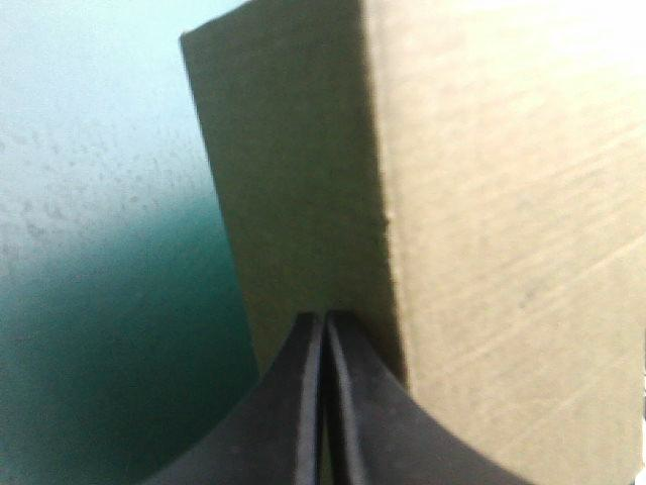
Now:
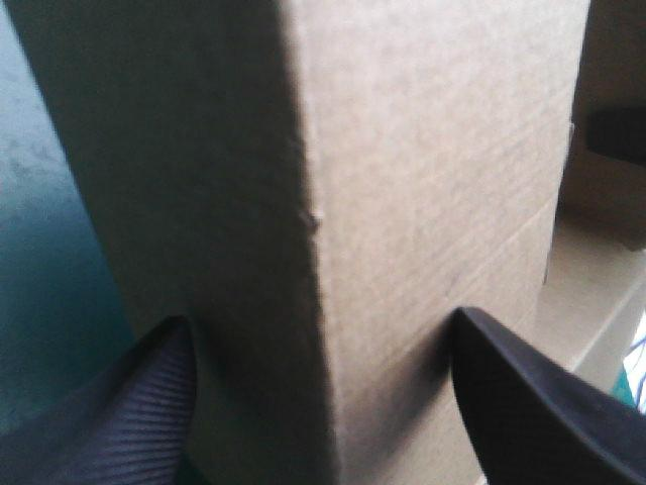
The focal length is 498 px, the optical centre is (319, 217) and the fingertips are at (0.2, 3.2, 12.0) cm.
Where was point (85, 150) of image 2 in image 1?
[233, 194]
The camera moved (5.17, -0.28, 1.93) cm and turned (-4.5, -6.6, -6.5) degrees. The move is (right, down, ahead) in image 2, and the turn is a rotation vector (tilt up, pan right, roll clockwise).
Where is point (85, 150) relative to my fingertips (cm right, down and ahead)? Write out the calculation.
In image 1: (233, 194)
Lens distortion: small
Corrected for the turn = (233, 194) rotated by (4.5, 6.6, 6.5) degrees = (296, 149)
Parallax in x = 296 − 85 = 211 px
Pixels from centre = 296 − 319 = -23 px
Depth = (focal length × move right − pixels from centre × move ahead) ÷ parallax = (498 × 5.17 − (-23) × 1.93) ÷ 211 = (2574.66 − (-44.39)) ÷ 211 = 2619.05 ÷ 211 = 12.4 cm
Right of the camera = (x − centre x) × depth ÷ focal length = (85 − 319) × 12.4 ÷ 498 = -5.8 cm
Down from the camera = (y − centre y) × depth ÷ focal length = (150 − 217) × 12.4 ÷ 498 = -1.7 cm
Offset = (right, down, depth) − fingertips = (-5.8, -1.7, 12.4) − (0.2, 3.2, 12.0) = (-6.0, -4.9, 0.4) cm
Between the fingers? no
